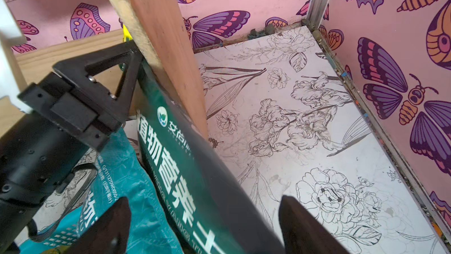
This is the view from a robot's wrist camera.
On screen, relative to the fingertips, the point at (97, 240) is lower.
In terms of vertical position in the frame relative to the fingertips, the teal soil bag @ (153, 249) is further down.
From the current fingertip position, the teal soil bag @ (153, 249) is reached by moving 5 centimetres to the left, 11 centimetres down and 4 centimetres forward.
